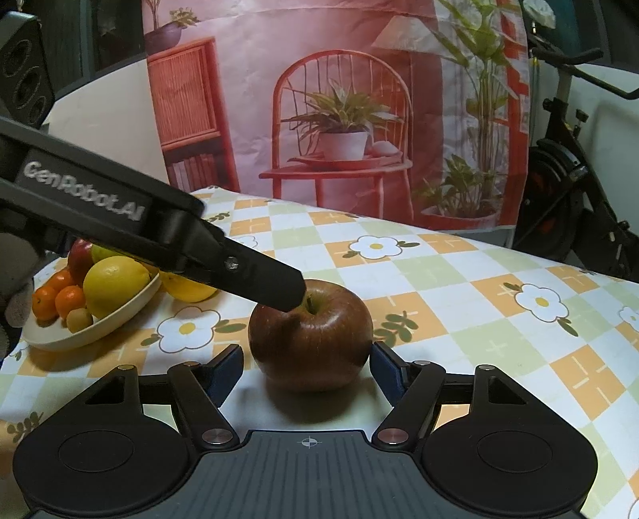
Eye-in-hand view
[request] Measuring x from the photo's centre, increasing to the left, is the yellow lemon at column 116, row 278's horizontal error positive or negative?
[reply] positive
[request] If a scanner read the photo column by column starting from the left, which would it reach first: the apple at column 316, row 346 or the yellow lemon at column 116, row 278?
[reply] the yellow lemon
